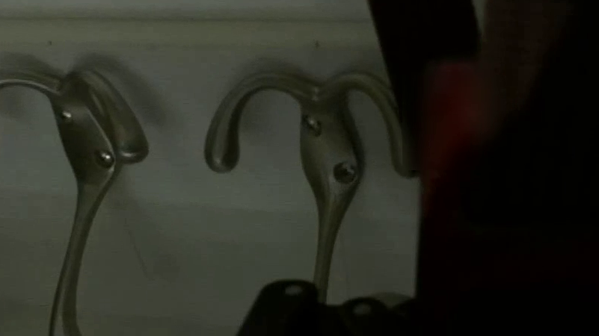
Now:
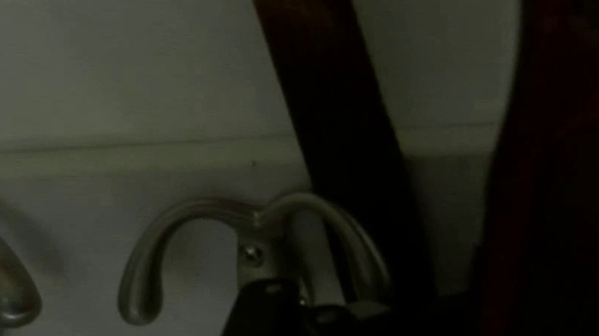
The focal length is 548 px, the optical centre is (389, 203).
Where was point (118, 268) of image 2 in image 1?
[206, 125]
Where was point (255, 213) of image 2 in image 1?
[315, 89]
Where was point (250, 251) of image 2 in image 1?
[311, 122]
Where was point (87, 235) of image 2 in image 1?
[183, 95]
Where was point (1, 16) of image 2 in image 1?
out of view
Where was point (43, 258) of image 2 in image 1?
[149, 111]
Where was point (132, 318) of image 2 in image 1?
[215, 166]
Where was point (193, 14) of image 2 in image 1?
out of view
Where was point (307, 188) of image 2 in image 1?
[361, 70]
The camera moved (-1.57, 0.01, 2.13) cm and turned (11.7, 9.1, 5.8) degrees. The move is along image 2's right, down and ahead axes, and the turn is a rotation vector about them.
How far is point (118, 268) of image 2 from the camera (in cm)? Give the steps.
In image 1: (206, 125)
Lens distortion: small
With the camera's turn undone = (206, 125) rotated by (-11.7, -9.1, -5.8) degrees = (102, 261)
Shift in x = 102 − 118 = -16 px
Pixels from centre = 102 − 389 = -287 px
Depth = (focal length × move right − pixels from centre × move ahead) ÷ shift = (548 × (-1.57) − (-287) × 2.13) ÷ (-16) = (-860.36 − (-611.31)) ÷ (-16) = -249.05 ÷ (-16) = 15.6 cm
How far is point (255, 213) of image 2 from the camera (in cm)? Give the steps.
In image 1: (315, 89)
Lens distortion: small
With the camera's turn undone = (315, 89) rotated by (-11.7, -9.1, -5.8) degrees = (220, 213)
Shift in x = 220 − 255 = -35 px
Pixels from centre = 220 − 389 = -169 px
Depth = (focal length × move right − pixels from centre × move ahead) ÷ shift = (548 × (-1.57) − (-169) × 2.13) ÷ (-35) = (-860.36 − (-359.97)) ÷ (-35) = -500.39 ÷ (-35) = 14.3 cm
